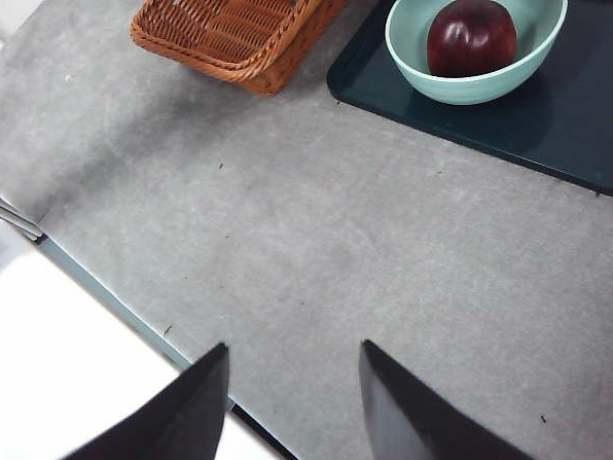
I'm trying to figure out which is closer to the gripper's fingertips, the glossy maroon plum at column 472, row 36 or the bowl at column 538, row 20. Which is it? glossy maroon plum
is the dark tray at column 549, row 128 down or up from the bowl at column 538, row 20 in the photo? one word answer down
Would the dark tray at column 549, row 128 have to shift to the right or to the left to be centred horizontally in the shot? left
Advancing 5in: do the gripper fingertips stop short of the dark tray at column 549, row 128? Yes.
